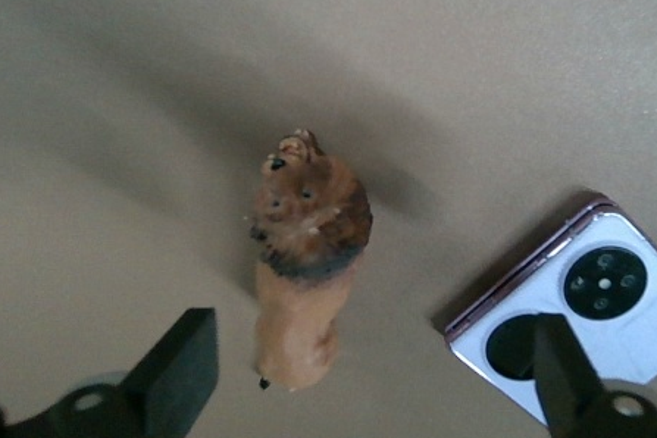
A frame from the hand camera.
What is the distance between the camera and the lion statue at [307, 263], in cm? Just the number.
14.5
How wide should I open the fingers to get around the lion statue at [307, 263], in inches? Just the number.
1.0
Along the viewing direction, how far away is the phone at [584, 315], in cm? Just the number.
21.2
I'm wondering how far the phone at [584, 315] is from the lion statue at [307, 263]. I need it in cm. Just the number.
11.8
